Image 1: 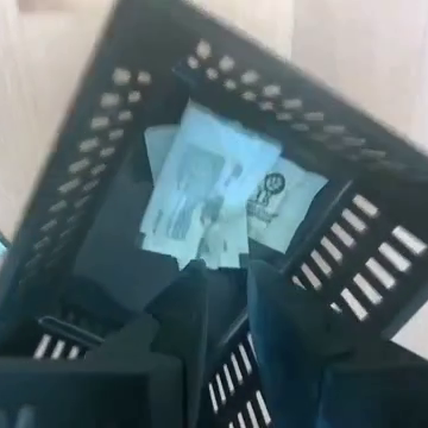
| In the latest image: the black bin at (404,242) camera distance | 12.4 centimeters |
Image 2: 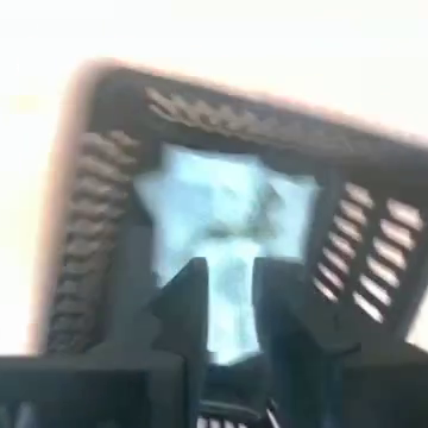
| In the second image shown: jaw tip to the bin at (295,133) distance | 5.2 centimeters |
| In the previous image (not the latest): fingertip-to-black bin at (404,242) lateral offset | right by 5.8 centimeters |
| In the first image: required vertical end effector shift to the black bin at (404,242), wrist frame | up by 0.4 centimeters |
